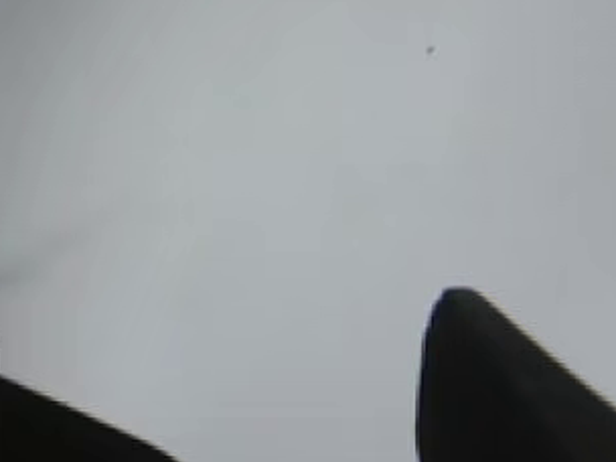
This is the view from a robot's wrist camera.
**Question:** How far into the scene is pixel [86, 41], counting from the camera in mm?
**Answer:** 263

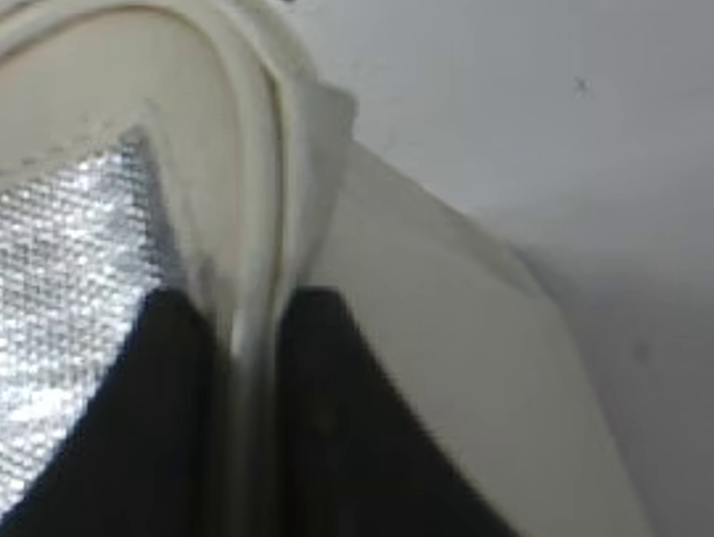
**Question:** How far into the scene is pixel [358, 363], counting from the camera in mm?
**Answer:** 104

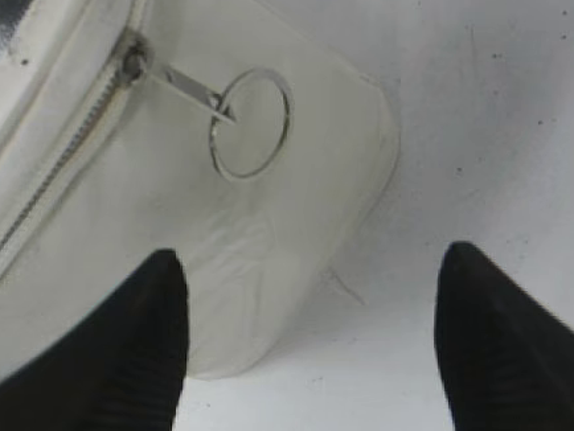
**Question:** How far into the scene is pixel [455, 386], counting from the camera in mm?
**Answer:** 110

